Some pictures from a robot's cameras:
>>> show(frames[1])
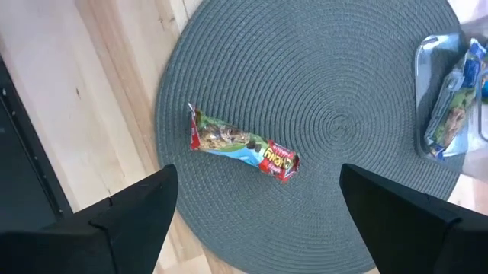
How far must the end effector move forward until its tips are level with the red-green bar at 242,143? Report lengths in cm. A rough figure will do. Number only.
11
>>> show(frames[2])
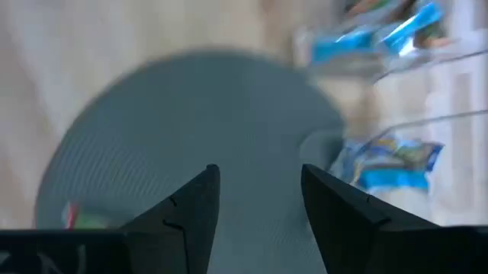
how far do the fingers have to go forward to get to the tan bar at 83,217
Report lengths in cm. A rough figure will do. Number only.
11
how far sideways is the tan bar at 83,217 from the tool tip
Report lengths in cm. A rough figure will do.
left 17
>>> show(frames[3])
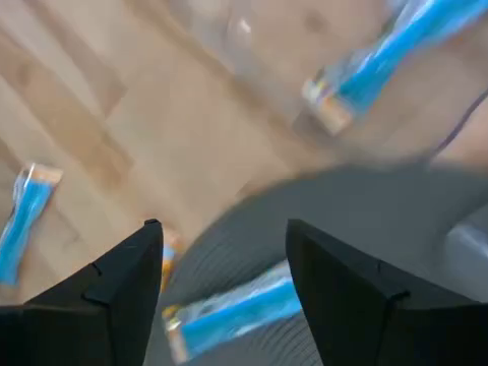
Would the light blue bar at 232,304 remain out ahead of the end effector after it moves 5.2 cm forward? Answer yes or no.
yes
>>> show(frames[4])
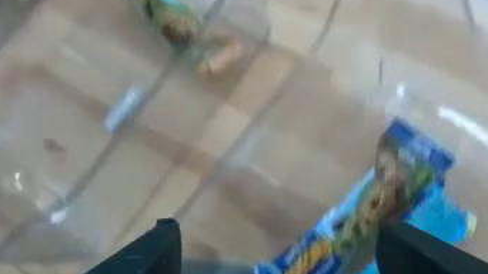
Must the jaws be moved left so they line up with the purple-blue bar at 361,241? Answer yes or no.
no
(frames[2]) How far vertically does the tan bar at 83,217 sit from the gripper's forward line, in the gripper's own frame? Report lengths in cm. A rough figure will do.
down 11
